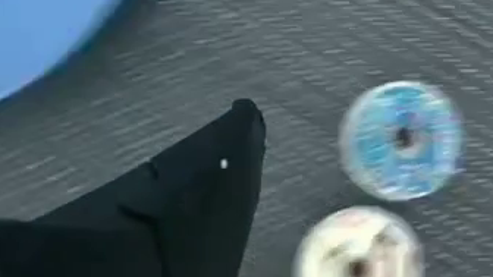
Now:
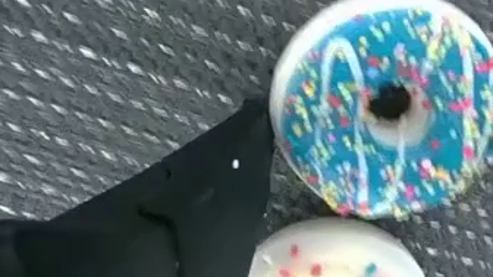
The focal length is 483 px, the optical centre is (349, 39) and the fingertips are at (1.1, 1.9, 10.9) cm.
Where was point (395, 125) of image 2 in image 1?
[404, 148]
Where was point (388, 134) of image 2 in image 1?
[401, 152]
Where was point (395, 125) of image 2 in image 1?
[404, 148]
